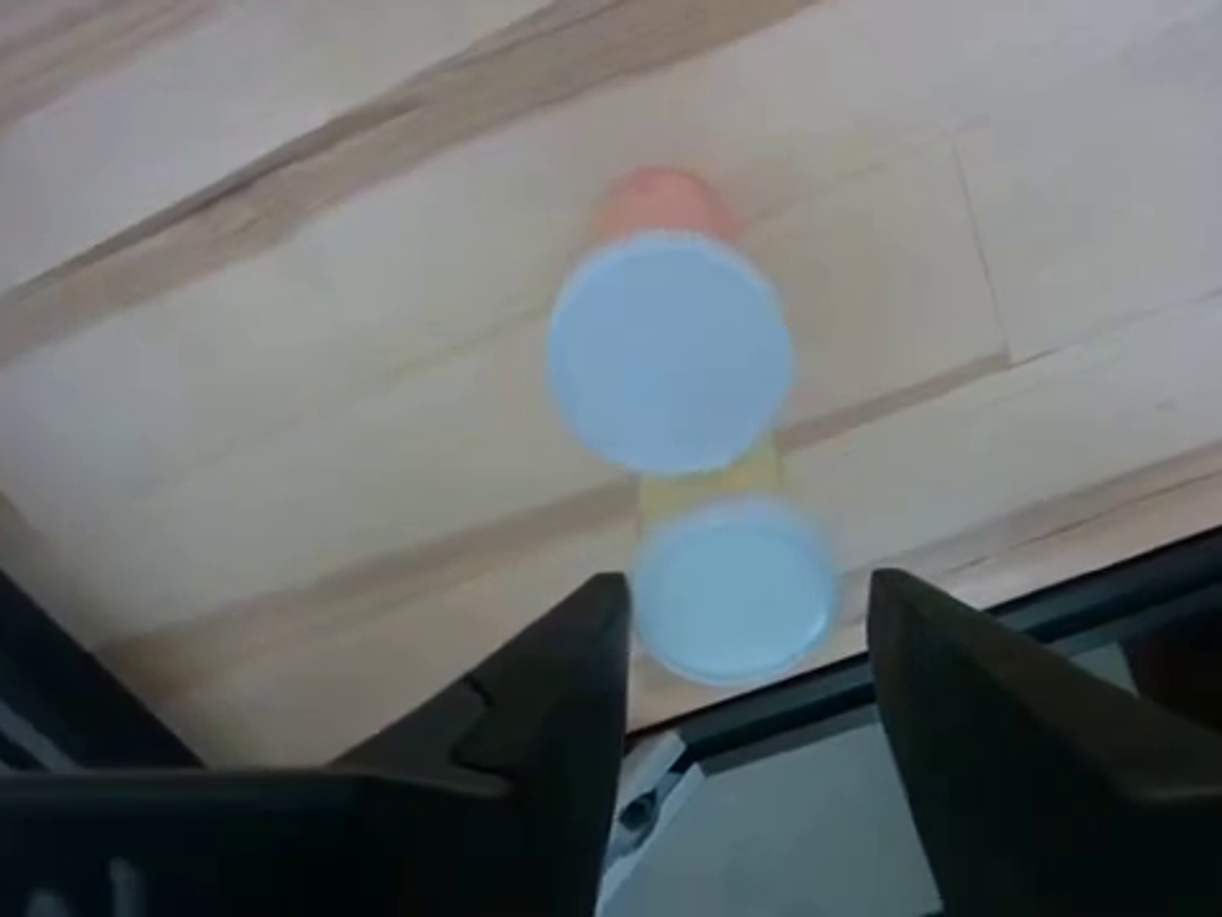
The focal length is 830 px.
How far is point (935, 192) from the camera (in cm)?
13.7
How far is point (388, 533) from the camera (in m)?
0.17
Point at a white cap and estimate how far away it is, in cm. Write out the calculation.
Pixel: (668, 345)
Edges: (548, 352), (790, 352)
Size in the image = 790 − 548 = 242 px
Actual size ≈ 2.4 cm
Distance from the camera = focal length × actual size / size in the image = 830 × 2.4 / 242 = 8.2 cm
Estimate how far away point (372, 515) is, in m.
0.17
